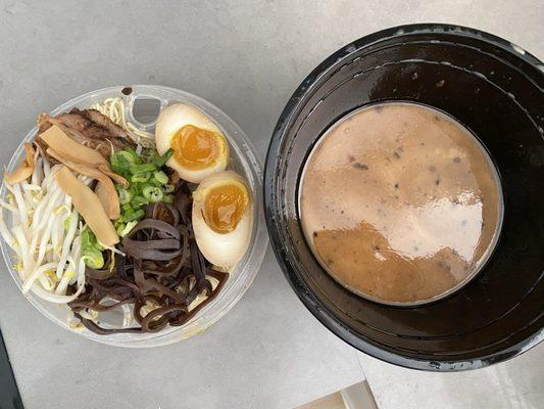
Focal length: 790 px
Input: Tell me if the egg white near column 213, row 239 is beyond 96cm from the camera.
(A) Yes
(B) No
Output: B
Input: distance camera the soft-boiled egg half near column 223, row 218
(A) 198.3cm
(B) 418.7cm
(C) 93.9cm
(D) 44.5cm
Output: D
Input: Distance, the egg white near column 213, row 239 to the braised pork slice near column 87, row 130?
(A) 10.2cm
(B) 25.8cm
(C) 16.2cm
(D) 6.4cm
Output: A
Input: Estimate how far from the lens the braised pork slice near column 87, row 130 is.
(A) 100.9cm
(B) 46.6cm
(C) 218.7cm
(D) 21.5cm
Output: B
